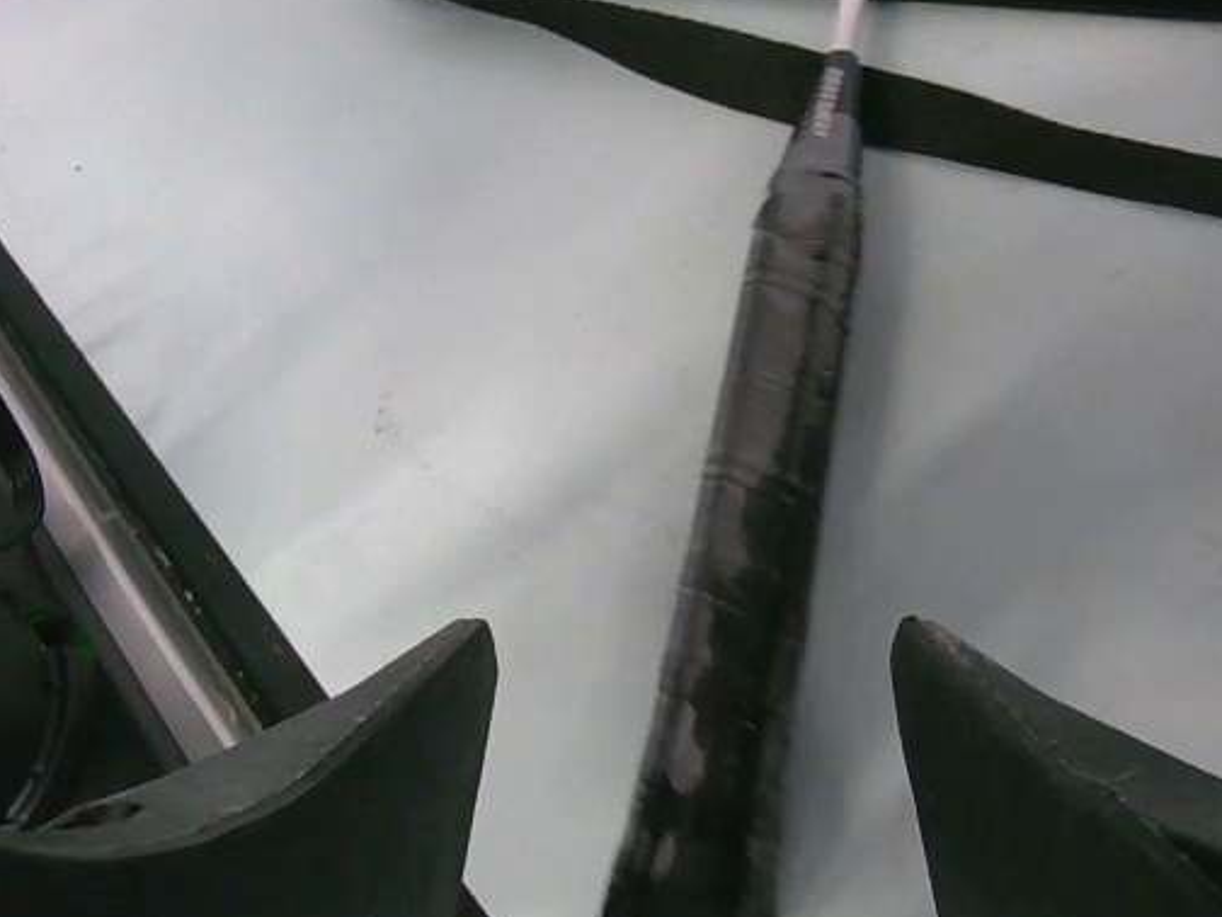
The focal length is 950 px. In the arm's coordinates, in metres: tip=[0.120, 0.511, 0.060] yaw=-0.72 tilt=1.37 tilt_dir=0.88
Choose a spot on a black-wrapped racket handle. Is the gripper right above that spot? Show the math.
Black-wrapped racket handle: pixel (750, 551)
Spot straight below the gripper: (712, 685)
Offset right in the picture ≈ 0.007 m
Offset up in the picture ≈ 0.026 m
Picture right, in the arm's axes = (cos(yaw), sin(yaw)) = (cos(-0.72), sin(-0.72)) = (0.752, -0.659)
Picture up, in the arm's axes = (-sin(yaw), cos(yaw)) = (0.659, 0.752)
Move = offset right × picture right + offset up × picture up = 0.007 × (0.752, -0.659) + 0.026 × (0.659, 0.752) = (0.022, 0.015) m
Target = tip + move = (0.120, 0.511) + (0.022, 0.015) = (0.142, 0.526) m
Distance to move = √(0.022² + 0.015²) = 0.027 m
Lined up (within 0.02 m)? 0.027 ≥ 0.02, so no
